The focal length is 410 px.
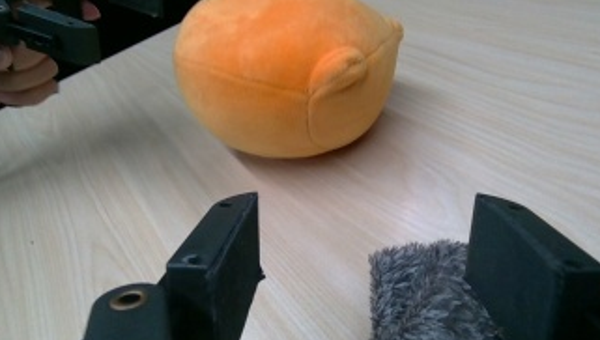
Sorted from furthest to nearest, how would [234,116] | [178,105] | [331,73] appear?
[178,105] → [234,116] → [331,73]

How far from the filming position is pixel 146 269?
244 mm

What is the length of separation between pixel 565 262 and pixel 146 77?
1.575 ft

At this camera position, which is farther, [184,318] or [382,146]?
[382,146]

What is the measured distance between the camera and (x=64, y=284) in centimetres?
25.4

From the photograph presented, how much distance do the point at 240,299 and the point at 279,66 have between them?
15.7cm

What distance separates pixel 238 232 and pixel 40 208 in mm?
309

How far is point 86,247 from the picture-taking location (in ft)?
0.903

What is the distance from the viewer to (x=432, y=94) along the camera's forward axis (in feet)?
0.977

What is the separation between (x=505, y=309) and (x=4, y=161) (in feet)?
1.534

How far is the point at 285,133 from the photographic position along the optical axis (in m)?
0.240

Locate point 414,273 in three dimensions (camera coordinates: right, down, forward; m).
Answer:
(0.050, 0.045, 0.172)

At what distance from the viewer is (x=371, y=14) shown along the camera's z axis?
0.244 m

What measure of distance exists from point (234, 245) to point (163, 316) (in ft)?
0.075

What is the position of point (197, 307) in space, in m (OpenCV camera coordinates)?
(-0.018, 0.024, 0.070)

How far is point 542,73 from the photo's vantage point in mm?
281

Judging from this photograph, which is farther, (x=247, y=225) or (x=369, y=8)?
(x=369, y=8)

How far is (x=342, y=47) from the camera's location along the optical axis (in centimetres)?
22.1

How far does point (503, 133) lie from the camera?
24.6cm

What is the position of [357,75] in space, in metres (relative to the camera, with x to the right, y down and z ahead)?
(0.032, -0.051, 0.223)

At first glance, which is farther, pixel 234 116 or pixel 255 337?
pixel 234 116

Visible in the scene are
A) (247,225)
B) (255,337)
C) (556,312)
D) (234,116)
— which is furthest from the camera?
(234,116)

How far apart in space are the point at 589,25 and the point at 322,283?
0.299m
